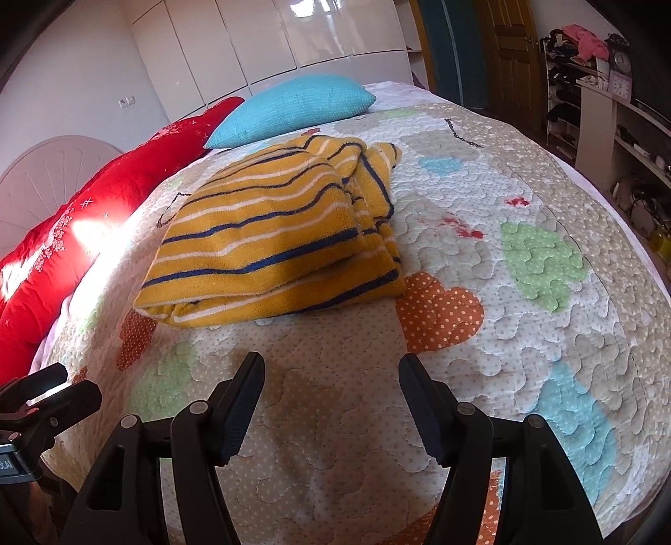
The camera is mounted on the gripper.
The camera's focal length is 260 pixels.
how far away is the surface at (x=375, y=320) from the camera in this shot 15.6 cm
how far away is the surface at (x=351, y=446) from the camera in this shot 11.2 cm
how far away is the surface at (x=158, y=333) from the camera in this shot 20.4 cm
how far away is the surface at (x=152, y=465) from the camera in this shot 5.2 cm
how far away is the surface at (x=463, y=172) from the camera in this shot 24.1 cm
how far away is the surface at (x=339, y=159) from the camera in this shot 21.9 cm
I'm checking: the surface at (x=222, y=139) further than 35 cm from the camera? Yes
